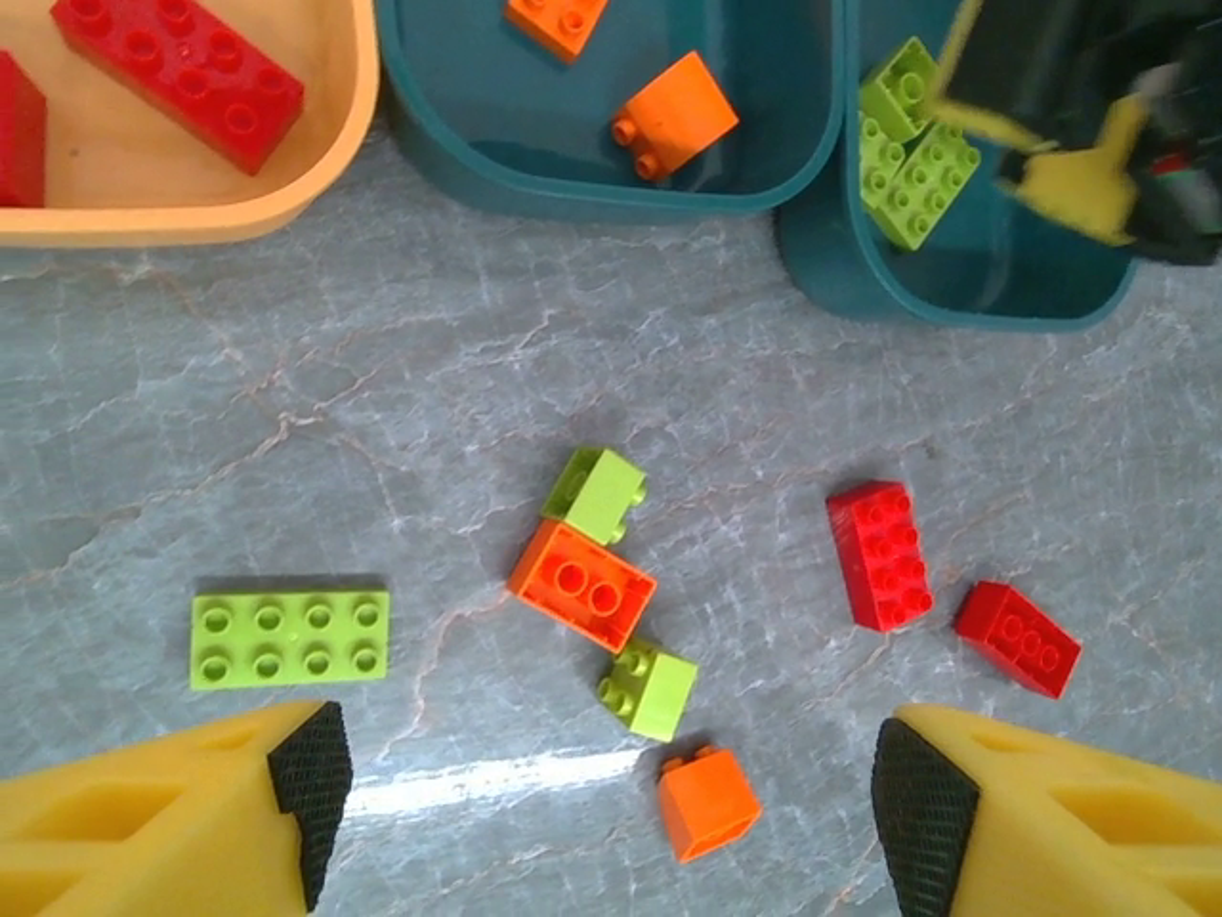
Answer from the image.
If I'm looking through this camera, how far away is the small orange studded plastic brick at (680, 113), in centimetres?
28.7 cm
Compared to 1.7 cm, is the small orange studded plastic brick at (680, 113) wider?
yes
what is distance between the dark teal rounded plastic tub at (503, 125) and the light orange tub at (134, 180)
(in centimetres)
12.9 cm
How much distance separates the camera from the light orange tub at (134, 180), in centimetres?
24.3 cm
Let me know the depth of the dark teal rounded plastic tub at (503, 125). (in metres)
0.289 m
